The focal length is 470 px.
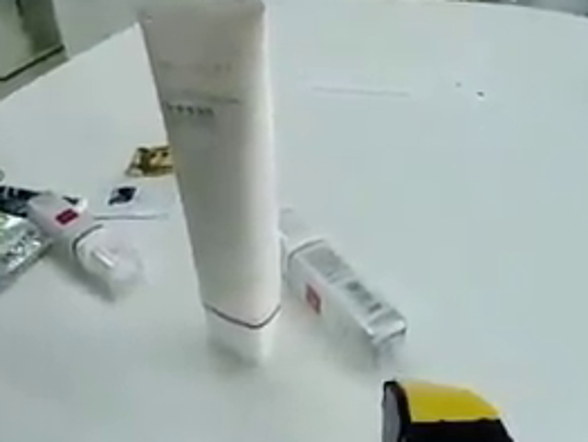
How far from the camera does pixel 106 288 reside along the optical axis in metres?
0.307

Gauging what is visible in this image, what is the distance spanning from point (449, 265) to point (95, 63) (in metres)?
0.711

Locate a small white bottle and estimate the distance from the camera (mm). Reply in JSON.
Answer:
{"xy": [344, 295], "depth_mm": 259}

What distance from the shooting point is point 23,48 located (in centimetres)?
327.7

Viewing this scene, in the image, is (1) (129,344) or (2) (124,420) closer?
(2) (124,420)

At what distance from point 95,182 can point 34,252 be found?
4.38 inches

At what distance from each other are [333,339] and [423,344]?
0.177 feet

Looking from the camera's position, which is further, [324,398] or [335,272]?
[335,272]

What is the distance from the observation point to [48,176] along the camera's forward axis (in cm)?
43.8

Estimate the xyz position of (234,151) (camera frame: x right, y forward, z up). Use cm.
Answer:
(-2.3, 18.4, 2.7)

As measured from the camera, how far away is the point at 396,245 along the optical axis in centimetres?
33.7

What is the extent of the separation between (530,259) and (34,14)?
13.435 ft

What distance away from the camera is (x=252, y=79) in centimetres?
16.6

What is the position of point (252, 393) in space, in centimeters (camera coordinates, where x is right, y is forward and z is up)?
(-1.8, 24.3, -9.2)

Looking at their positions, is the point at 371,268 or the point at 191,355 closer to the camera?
the point at 191,355

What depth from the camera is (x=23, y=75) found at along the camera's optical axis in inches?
126.51

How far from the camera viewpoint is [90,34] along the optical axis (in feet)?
8.856

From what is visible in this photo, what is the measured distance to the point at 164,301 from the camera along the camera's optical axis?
0.298m

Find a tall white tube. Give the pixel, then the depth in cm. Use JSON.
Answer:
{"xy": [223, 171], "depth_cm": 19.1}
